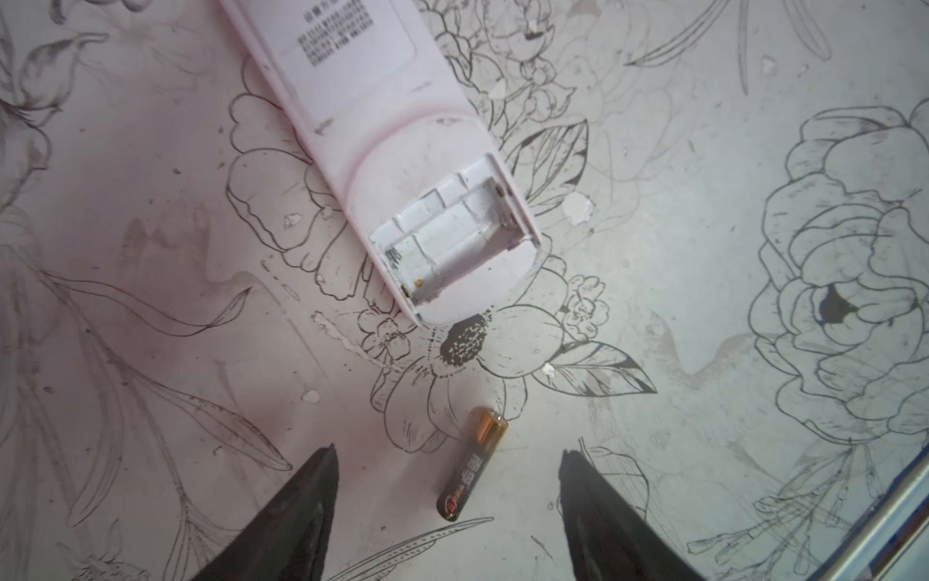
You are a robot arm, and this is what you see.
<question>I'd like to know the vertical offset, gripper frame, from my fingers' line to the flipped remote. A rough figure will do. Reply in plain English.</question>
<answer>Aligning the fingers with the flipped remote, as seen in the wrist camera, takes a vertical move of 8 centimeters up.</answer>
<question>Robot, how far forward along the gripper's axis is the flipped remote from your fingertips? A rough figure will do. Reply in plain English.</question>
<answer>Projected onto the approach axis, the distance from the fingertips to the flipped remote comes to 5 centimeters.</answer>
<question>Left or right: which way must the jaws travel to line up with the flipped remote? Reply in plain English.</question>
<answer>In this image, the flipped remote sits on the gripper's left.</answer>
